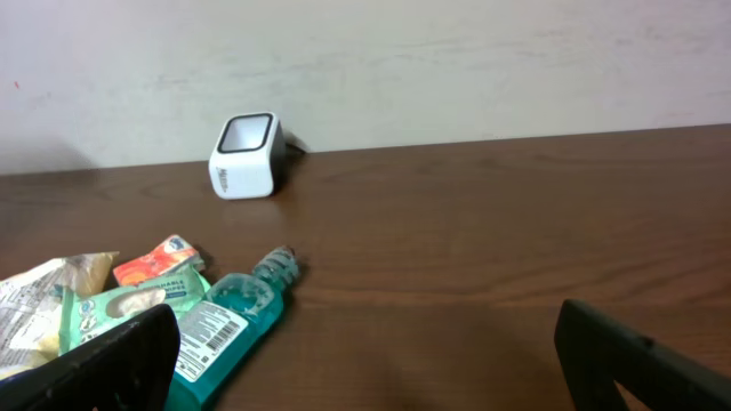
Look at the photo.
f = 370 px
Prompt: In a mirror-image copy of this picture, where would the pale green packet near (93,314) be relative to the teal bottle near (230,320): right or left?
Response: Right

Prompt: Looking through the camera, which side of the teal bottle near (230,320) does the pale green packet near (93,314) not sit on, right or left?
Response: Right

